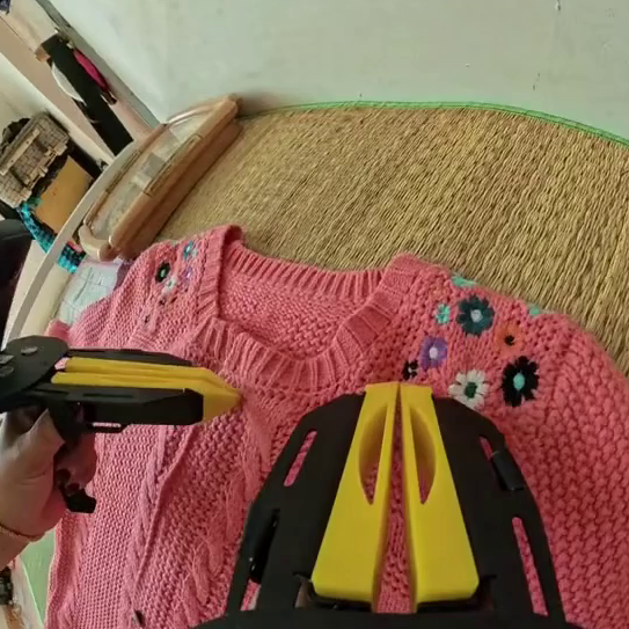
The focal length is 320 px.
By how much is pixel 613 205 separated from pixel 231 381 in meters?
0.306

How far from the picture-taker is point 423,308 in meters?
0.181

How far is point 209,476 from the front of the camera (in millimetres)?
199

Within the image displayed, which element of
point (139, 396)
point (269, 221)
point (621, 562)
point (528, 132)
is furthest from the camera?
point (269, 221)

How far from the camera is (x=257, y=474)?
182mm

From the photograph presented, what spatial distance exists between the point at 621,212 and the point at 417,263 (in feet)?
0.519

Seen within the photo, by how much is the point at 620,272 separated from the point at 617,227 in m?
0.040

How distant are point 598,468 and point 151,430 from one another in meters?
0.315

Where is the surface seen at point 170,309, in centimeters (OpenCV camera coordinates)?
(-14.7, -1.0, 32.7)

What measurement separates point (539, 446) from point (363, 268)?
0.172 meters

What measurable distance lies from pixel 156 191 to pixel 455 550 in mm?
523

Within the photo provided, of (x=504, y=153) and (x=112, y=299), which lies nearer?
(x=504, y=153)

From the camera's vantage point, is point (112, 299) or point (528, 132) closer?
point (528, 132)

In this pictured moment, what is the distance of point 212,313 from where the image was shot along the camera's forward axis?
292mm

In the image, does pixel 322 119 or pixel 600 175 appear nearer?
pixel 600 175

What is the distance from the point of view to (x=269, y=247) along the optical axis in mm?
314

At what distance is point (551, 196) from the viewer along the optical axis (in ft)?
0.638

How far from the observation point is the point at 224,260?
32.0 centimetres

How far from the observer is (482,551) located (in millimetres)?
48

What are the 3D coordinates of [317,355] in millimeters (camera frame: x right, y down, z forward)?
(2, 26, 217)

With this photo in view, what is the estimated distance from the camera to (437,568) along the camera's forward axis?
0.048 m

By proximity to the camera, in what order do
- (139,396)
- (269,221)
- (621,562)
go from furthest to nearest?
(269,221) → (139,396) → (621,562)

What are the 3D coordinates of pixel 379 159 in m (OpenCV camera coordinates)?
(0.055, -0.152, 0.301)
